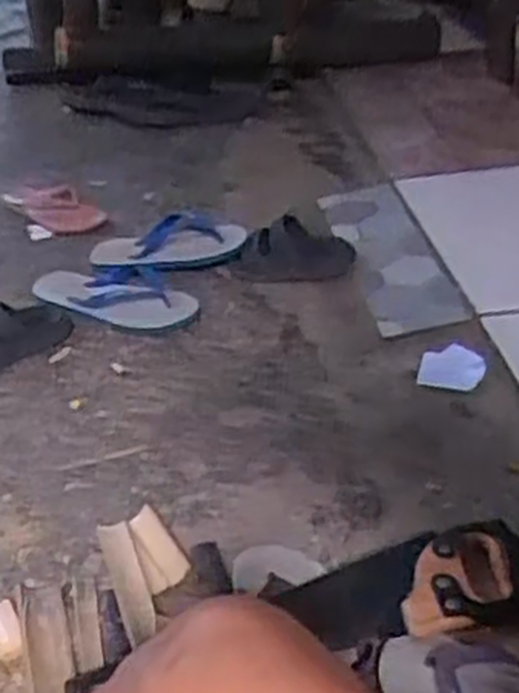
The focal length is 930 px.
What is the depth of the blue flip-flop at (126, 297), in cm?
137.5
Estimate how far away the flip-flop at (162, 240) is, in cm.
143.8
